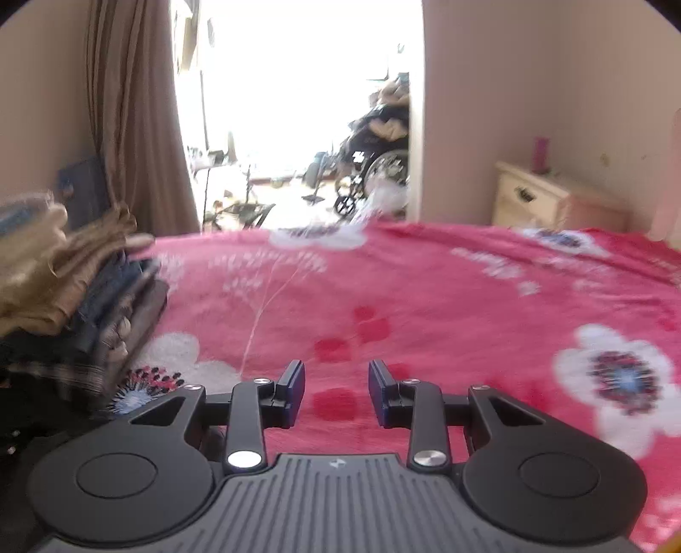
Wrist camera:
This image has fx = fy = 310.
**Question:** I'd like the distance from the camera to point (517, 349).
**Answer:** about 35.5 cm

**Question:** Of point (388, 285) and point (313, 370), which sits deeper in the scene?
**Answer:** point (388, 285)

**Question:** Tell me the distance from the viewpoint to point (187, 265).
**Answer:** about 55.1 cm

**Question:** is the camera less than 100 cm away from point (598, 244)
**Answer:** yes

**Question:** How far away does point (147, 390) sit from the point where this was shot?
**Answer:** about 30.7 cm

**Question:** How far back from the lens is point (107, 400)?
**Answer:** about 27.9 cm

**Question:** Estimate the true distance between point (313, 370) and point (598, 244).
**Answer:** about 71.6 cm

